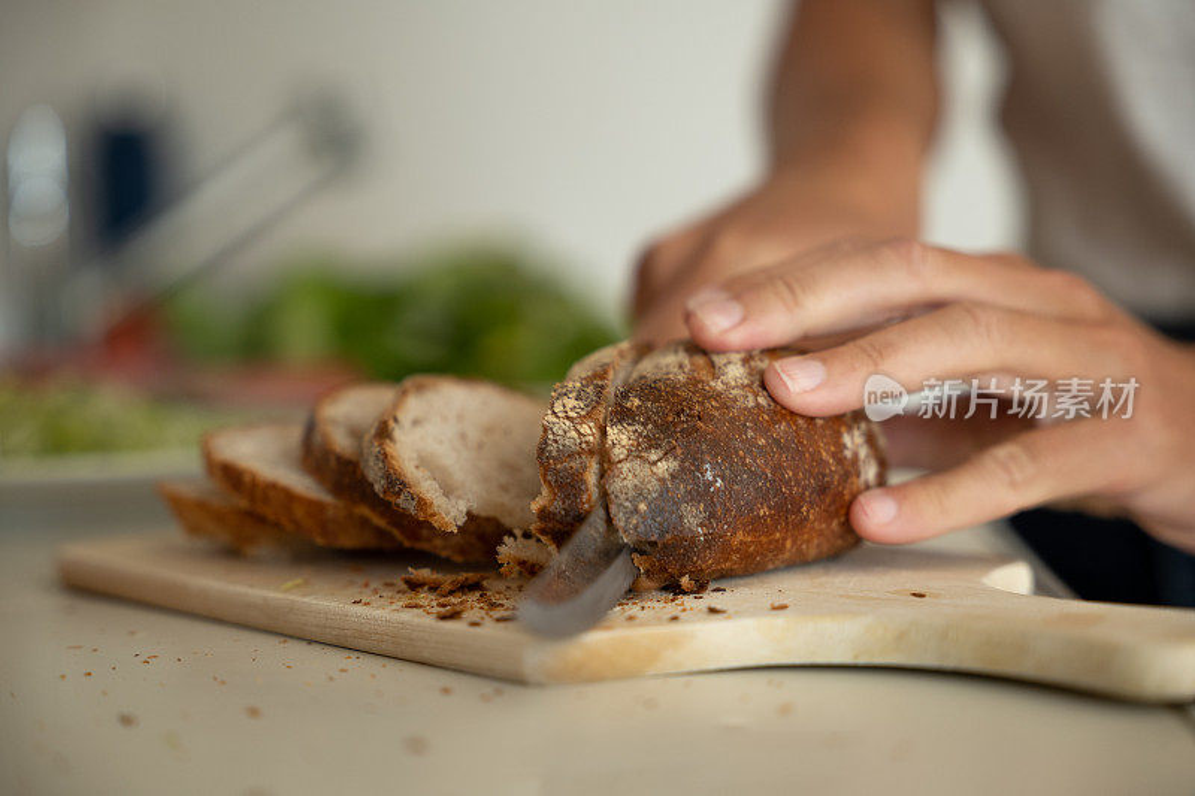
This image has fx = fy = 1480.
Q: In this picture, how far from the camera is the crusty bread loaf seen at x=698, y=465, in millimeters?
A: Approximately 462 millimeters.
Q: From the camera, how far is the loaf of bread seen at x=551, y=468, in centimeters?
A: That's 45.9 centimeters.
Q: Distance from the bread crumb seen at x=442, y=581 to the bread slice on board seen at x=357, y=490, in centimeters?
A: About 4.8 centimeters.
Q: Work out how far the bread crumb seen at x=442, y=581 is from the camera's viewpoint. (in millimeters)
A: About 488 millimeters.
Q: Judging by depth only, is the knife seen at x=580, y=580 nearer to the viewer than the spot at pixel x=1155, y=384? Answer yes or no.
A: Yes.
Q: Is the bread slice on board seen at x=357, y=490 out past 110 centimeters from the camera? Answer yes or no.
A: No.
